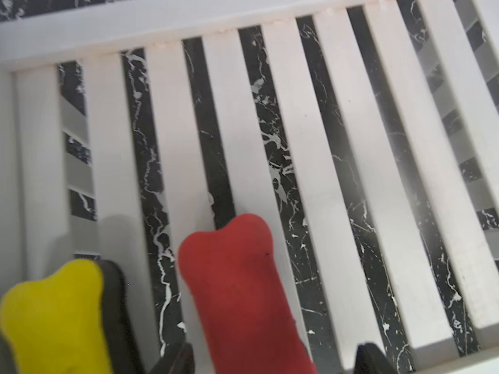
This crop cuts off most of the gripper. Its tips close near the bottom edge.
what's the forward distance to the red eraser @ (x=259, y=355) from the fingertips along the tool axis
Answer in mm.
12 millimetres
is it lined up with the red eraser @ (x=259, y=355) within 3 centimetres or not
Yep
